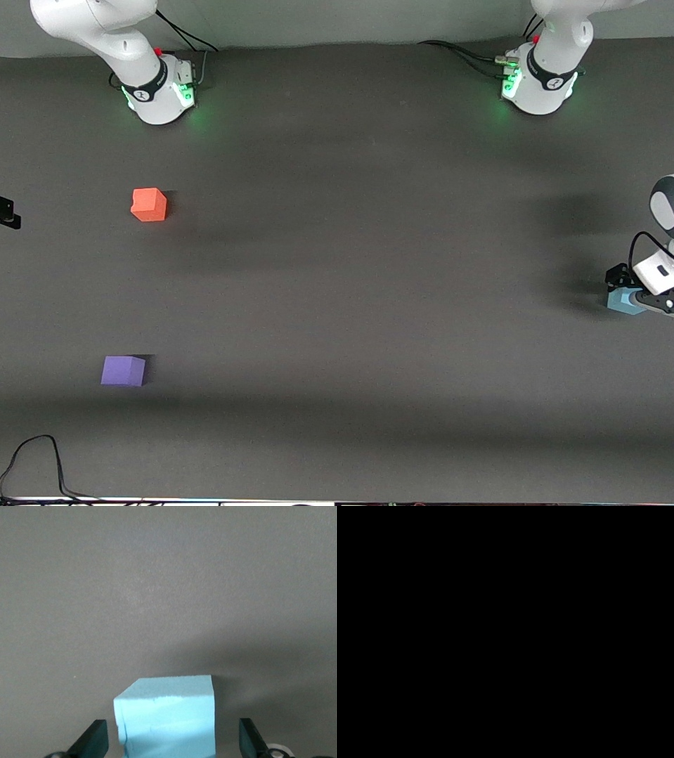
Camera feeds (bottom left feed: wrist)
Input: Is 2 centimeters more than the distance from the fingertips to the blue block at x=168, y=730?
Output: No
